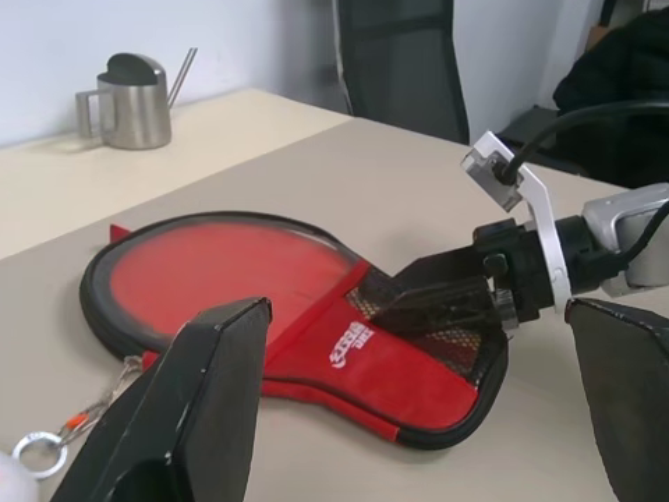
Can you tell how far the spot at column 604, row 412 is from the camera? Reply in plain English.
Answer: Approximately 8.6cm.
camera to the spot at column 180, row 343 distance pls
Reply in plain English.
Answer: 7.5cm from the camera.
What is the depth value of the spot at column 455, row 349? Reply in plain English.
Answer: The camera is 33.3cm from the spot at column 455, row 349.
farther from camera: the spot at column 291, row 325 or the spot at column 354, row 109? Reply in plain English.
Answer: I'd go with the spot at column 354, row 109.
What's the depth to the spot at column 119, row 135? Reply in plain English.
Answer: The spot at column 119, row 135 sits about 66.6cm away.
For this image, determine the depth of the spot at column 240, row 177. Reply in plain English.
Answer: Approximately 63.4cm.
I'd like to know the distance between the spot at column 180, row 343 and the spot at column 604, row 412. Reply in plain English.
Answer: Best guess: 6.8cm.
